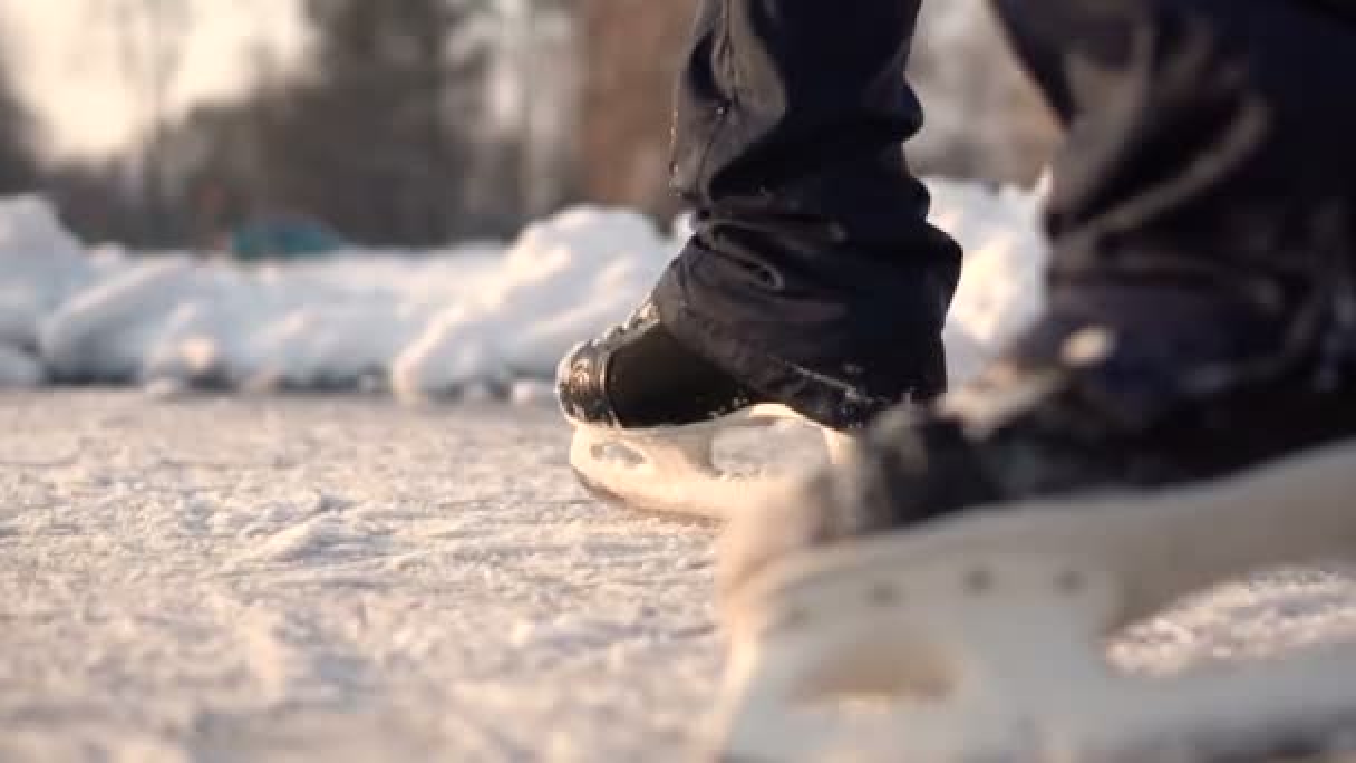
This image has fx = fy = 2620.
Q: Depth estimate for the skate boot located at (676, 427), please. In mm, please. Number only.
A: 2225
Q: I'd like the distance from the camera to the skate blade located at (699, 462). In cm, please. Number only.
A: 225.0
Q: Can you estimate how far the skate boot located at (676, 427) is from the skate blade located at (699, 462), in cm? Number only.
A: 4.4
